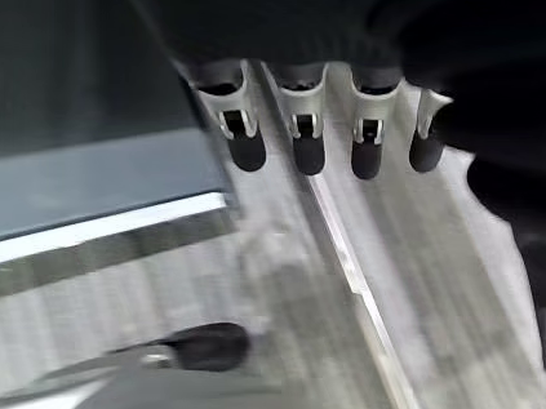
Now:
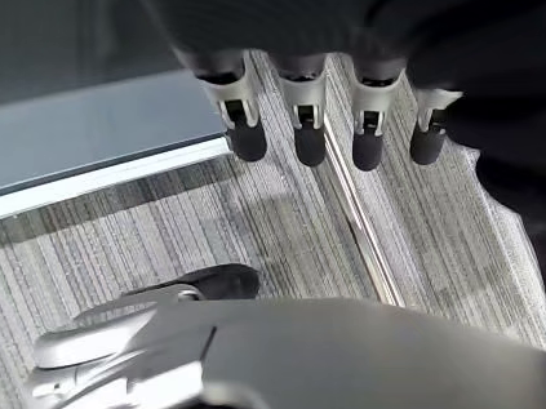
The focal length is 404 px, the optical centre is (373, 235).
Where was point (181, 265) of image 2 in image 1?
[169, 322]
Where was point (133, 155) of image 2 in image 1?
[126, 207]
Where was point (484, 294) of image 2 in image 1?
[492, 362]
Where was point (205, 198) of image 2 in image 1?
[200, 253]
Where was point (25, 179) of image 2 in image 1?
[14, 231]
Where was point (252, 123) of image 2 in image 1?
moved
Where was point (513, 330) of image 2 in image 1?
[526, 403]
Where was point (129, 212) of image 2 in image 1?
[121, 267]
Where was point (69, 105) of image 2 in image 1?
[68, 159]
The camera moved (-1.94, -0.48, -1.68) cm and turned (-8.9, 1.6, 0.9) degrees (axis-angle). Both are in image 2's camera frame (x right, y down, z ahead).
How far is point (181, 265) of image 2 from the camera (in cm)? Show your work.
Match in image 1: (169, 322)
Lens distortion: small
Corrected for the turn = (169, 322) rotated by (8.9, -1.6, -0.9) degrees = (160, 262)
Shift in x = 160 − 181 = -21 px
Pixels from centre = 160 − 373 = -213 px
Depth = (focal length × move right − pixels from centre × move ahead) ÷ shift = (404 × (-1.94) − (-213) × (-1.68)) ÷ (-21) = (-783.76 − 357.84) ÷ (-21) = -1141.6 ÷ (-21) = 54.4 cm
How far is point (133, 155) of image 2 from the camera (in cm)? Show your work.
Match in image 1: (126, 207)
Lens distortion: small
Corrected for the turn = (126, 207) rotated by (8.9, -1.6, -0.9) degrees = (103, 146)
Shift in x = 103 − 133 = -30 px
Pixels from centre = 103 − 373 = -270 px
Depth = (focal length × move right − pixels from centre × move ahead) ÷ shift = (404 × (-1.94) − (-270) × (-1.68)) ÷ (-30) = (-783.76 − 453.6) ÷ (-30) = -1237.36 ÷ (-30) = 41.2 cm
